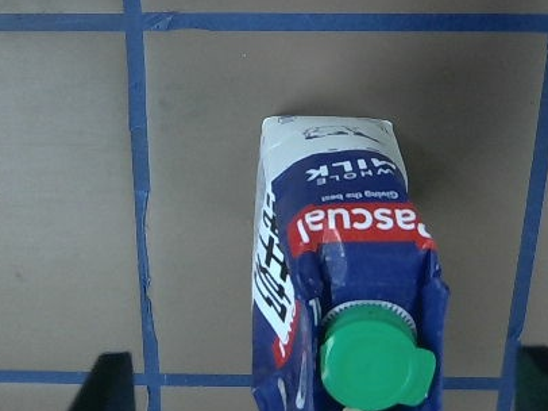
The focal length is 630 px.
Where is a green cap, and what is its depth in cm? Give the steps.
Location: (374, 369)
Edge pixels: (320, 357), (435, 357)
Span in pixels = 435 − 320 = 115 px
Real span ≈ 3.5 cm
Depth = focal length × real span ÷ span in pixels = 630 × 3.5 ÷ 115 = 19.2 cm
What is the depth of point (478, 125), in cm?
36.5
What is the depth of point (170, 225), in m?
0.388
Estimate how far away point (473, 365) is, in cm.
41.5
